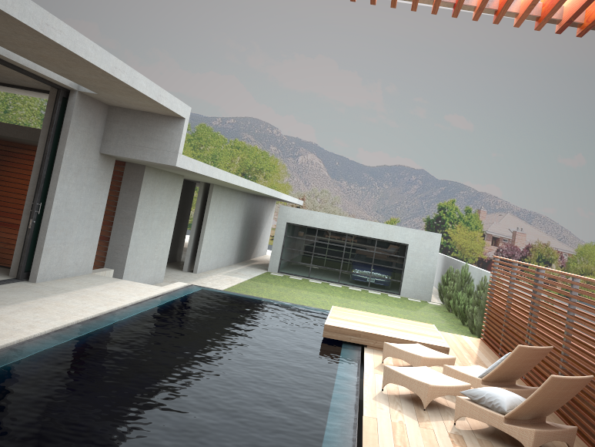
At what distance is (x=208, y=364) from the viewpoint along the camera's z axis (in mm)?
8122

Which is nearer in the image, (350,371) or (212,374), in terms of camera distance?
(212,374)

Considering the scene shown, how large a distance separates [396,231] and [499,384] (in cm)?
1948

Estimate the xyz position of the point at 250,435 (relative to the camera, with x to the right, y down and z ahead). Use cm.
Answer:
(-39, 177, 597)

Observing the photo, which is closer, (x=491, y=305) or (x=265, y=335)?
(x=265, y=335)

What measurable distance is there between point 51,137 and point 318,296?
500 inches

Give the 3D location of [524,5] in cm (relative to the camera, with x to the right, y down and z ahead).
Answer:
(114, -109, 328)

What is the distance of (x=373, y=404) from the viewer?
7587 millimetres

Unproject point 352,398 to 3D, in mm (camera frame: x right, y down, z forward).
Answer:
(617, 1918, 7714)

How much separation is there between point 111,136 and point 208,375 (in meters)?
6.78

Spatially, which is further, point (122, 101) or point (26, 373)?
point (122, 101)

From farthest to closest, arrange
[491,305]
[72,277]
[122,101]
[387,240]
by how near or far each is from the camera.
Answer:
[387,240]
[491,305]
[72,277]
[122,101]

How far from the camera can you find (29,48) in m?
8.26

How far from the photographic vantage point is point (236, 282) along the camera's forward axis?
73.1 feet

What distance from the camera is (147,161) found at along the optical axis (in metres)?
13.1

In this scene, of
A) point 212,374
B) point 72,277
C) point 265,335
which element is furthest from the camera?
point 72,277

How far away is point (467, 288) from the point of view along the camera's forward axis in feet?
70.8

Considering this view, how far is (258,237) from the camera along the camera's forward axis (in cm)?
3428

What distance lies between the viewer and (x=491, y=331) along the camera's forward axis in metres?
13.6

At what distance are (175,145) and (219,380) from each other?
6357 millimetres

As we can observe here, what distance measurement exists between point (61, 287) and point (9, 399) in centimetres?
607

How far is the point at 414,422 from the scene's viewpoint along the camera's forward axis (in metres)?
7.16

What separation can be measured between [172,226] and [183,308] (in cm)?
741
